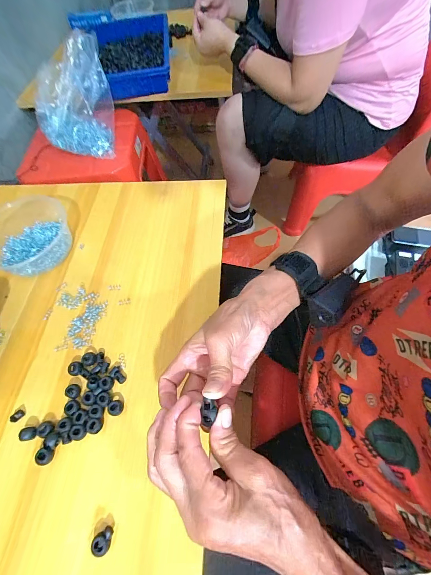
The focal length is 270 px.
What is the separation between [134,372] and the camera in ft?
1.103

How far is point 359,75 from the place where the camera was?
0.553 m

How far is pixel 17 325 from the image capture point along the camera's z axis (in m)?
0.371

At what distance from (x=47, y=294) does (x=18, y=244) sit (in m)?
0.096

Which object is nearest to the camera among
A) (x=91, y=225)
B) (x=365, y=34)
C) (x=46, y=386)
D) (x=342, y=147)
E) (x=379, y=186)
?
(x=379, y=186)

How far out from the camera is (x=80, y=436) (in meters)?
0.296

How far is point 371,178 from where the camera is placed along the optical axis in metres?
0.759

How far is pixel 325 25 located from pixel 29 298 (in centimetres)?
74.2

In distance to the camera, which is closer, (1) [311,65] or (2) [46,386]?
(2) [46,386]

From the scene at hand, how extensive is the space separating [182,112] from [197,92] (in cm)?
43.0

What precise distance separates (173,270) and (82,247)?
0.156 metres

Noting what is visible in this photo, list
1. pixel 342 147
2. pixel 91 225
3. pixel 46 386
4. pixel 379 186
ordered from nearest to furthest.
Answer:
pixel 379 186 < pixel 46 386 < pixel 91 225 < pixel 342 147

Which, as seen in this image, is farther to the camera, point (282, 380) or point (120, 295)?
point (282, 380)

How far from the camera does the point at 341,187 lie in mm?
790

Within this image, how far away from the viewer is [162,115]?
958 millimetres

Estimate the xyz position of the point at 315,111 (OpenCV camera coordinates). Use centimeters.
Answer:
(22.4, -39.3, 59.8)

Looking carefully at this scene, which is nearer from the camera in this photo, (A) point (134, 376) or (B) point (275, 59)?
(A) point (134, 376)

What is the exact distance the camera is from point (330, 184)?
78.3 cm

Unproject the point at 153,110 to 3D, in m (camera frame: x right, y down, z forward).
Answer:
(-0.214, -0.608, 0.918)

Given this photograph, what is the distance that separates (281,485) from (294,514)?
0.017 meters

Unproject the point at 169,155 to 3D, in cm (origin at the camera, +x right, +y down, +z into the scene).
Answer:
(-15.1, -43.3, 87.7)

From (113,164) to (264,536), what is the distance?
2.055 feet

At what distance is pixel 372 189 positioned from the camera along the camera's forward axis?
0.292m
